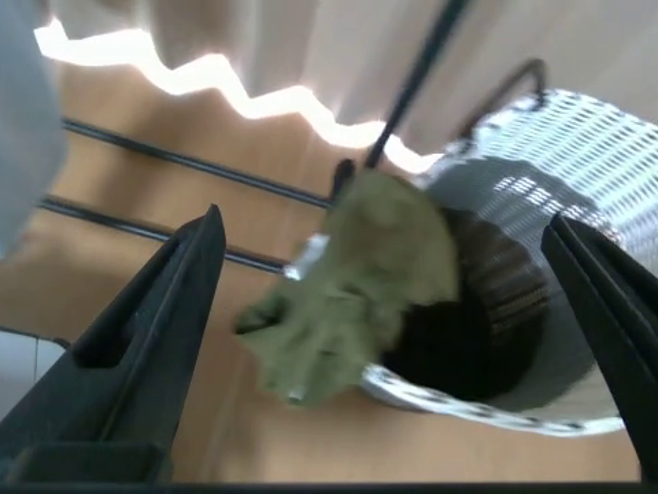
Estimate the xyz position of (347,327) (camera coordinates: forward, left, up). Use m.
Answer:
(0.366, -0.016, -0.067)

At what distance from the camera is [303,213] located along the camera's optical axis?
32.82 inches

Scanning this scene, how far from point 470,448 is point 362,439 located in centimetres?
20.3

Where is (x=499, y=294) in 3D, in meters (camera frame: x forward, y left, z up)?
(0.845, -0.336, -0.093)

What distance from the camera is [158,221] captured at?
30.32 inches

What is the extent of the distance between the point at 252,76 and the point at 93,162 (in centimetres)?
31.4

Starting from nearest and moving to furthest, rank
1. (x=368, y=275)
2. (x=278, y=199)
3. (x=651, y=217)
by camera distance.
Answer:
(x=368, y=275) < (x=651, y=217) < (x=278, y=199)

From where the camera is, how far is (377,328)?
380mm

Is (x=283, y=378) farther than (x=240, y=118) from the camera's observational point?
No

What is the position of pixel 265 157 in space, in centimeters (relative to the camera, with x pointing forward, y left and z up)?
(83.9, 11.7, 16.9)

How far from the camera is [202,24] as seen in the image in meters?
0.747

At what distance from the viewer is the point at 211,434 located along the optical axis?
0.687 metres

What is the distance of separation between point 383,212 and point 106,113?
645 millimetres

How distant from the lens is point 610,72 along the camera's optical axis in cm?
70.1

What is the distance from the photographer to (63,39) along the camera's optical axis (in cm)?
81.2

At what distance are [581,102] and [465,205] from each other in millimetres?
248

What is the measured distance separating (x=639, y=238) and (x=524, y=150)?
0.210 m

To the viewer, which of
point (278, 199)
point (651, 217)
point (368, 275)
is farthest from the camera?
point (278, 199)

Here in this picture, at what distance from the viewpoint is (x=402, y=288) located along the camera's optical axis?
1.201ft

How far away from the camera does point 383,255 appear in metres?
0.359

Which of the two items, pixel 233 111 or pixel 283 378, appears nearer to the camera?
pixel 283 378

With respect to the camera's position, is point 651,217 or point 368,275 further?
point 651,217

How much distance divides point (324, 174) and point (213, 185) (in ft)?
0.692
